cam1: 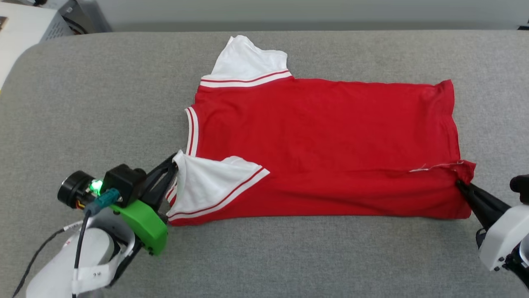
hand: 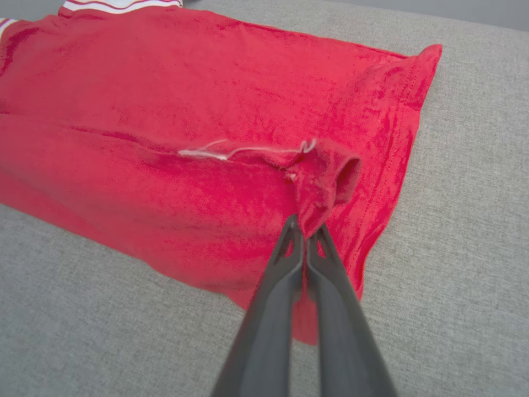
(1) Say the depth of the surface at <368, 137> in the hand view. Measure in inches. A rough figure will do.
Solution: 7 inches.
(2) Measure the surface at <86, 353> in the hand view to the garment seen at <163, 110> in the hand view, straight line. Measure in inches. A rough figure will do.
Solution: 7 inches.
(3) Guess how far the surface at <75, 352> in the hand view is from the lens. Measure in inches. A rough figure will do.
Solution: 7 inches.
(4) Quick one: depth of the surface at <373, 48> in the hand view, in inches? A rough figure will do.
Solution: 9 inches.
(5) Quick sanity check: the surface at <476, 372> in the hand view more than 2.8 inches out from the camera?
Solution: Yes.
